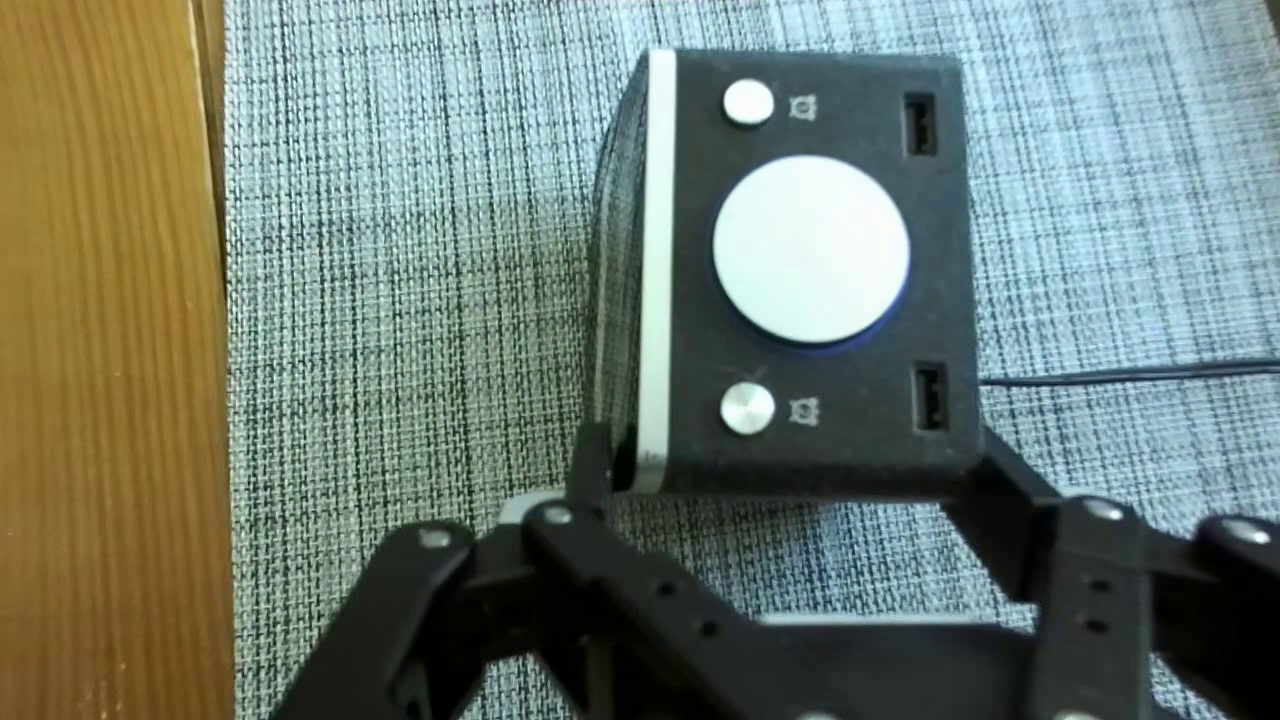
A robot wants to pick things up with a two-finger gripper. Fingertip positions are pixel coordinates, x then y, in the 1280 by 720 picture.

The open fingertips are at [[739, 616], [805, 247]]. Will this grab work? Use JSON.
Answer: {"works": false, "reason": "finger_hits_object"}

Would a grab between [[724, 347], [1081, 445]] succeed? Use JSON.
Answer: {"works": false, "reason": "finger_hits_object"}

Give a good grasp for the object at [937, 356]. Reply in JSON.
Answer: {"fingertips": [[591, 374], [949, 422]]}

